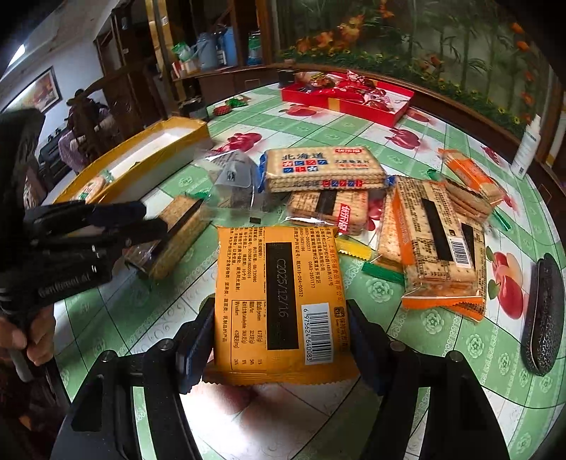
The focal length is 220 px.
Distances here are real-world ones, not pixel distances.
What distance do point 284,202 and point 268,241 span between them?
9.5cm

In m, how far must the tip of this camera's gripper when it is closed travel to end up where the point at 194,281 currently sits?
0.081

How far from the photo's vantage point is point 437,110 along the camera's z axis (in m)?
0.731

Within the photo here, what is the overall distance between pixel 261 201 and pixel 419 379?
0.166 m

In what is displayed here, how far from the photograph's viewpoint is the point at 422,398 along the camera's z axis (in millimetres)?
96

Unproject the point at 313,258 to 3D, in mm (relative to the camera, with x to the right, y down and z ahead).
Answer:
(19, 8, 119)

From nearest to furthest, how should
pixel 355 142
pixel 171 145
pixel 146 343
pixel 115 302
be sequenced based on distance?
pixel 146 343 < pixel 115 302 < pixel 171 145 < pixel 355 142

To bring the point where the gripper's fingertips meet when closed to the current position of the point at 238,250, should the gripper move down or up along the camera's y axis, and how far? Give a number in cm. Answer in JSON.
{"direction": "up", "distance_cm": 3.3}

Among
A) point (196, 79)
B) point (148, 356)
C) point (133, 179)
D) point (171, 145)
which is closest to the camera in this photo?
point (148, 356)

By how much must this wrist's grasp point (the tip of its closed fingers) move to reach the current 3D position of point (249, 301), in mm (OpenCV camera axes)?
(-16, -8, -23)

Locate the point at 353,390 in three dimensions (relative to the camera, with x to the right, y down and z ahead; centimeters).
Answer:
(4.7, 9.3, 11.0)

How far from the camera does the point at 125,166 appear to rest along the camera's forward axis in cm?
31.1

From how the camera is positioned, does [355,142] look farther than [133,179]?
Yes

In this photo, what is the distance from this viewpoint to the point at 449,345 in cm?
11.3

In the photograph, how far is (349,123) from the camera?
0.328m

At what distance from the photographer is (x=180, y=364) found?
6.5cm

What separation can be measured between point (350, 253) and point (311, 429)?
5.15 inches

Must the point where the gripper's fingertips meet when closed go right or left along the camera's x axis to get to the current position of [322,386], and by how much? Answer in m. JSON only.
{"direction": "right", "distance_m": 0.026}

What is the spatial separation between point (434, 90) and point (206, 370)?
1.342 metres

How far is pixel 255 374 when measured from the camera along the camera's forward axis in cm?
8.8

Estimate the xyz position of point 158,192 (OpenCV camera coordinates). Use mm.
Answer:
(-160, -68, 249)

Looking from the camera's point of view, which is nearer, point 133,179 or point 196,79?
point 133,179

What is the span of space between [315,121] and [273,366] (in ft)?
1.230

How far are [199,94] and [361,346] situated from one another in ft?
7.746

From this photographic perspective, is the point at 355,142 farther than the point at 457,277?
Yes

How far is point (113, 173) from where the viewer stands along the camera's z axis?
303 millimetres

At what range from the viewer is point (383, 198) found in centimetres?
19.5
